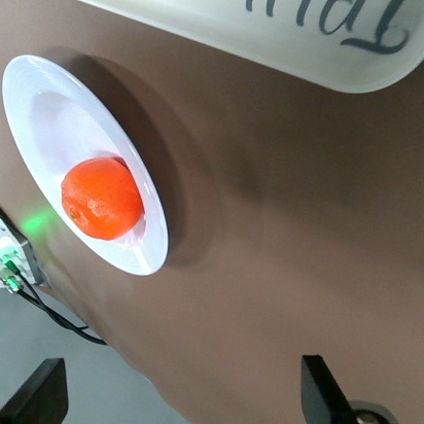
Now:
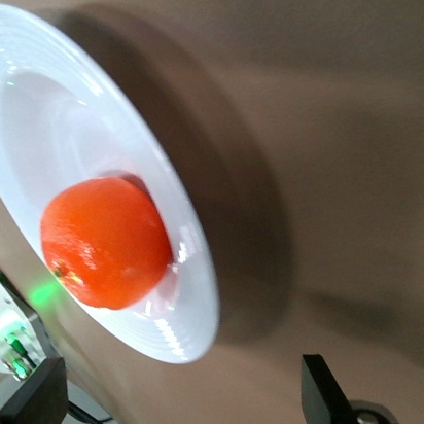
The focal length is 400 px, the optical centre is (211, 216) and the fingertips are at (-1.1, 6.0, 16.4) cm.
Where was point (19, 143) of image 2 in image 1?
[40, 127]
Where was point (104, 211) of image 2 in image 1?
[104, 180]
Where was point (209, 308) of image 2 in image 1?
[163, 242]
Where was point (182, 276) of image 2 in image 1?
[148, 222]
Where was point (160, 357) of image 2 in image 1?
[131, 271]
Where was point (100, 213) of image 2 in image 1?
[101, 181]
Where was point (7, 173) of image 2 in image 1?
[30, 144]
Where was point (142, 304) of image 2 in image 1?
[123, 237]
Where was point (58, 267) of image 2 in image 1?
[73, 212]
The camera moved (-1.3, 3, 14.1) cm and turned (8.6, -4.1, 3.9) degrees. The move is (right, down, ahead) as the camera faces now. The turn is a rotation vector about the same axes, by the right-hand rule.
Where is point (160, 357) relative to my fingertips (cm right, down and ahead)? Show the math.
In image 1: (131, 271)
Lens distortion: small
Without the rotation = (131, 271) rotated by (-8.6, 4.1, -3.9) degrees = (164, 337)
Parallax in y = 337 − 357 = -20 px
Pixels from centre = 337 − 216 = 121 px
Depth = (focal length × move down − pixels from centre × move ahead) / parallax = (400 × 3 − 121 × 14.1) / (-20) = (1200 − 1706.1) / (-20) = -506.1 / (-20) = 25.3 cm
Right of the camera = (x − centre x) × depth / focal length = (160 − 211) × 25.3 / 400 = -3.2 cm
Down from the camera = (y − centre y) × depth / focal length = (357 − 216) × 25.3 / 400 = 8.9 cm
Offset = (right, down, depth) − fingertips = (-3.2, 8.9, 25.3) − (-1.1, 6.0, 16.4) = (-2.1, 2.9, 8.9) cm
Between the fingers? no
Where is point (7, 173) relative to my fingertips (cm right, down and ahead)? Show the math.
In image 1: (30, 144)
Lens distortion: small
Without the rotation = (30, 144) rotated by (-8.6, 4.1, -3.9) degrees = (63, 217)
Parallax in x = 63 − 7 = 56 px
Pixels from centre = 63 − 211 = -148 px
Depth = (focal length × move right − pixels from centre × move ahead) / parallax = (400 × (-1.3) − (-148) × 14.1) / 56 = (-520 − (-2086.8)) / 56 = 1566.8 / 56 = 28.0 cm
Right of the camera ≈ -14.4 cm
Down from the camera ≈ -3.1 cm
Offset = (right, down, depth) − fingertips = (-14.4, -3.1, 28.0) − (-1.1, 6.0, 16.4) = (-13.3, -9.1, 11.6) cm
Between the fingers? no
